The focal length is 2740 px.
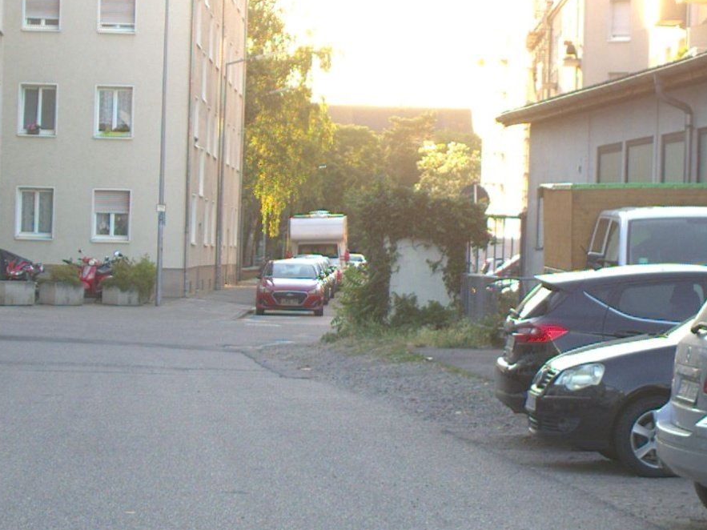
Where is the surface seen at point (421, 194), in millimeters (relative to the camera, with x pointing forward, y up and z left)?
(48031, 1220, -1191)

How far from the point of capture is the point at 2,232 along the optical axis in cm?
6653

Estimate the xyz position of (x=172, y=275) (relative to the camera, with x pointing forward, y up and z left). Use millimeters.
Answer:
(73571, -294, 4846)

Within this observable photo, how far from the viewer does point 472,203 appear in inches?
1895

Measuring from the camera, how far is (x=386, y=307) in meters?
48.2

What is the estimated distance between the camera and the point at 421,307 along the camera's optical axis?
158ft

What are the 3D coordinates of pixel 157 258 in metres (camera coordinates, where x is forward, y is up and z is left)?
(71.29, 0.15, 5.11)

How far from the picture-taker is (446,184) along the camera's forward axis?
47935mm

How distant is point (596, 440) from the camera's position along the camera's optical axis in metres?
19.6

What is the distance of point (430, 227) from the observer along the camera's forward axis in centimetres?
4796

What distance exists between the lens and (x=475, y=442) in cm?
2232

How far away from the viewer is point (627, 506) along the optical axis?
55.4 feet
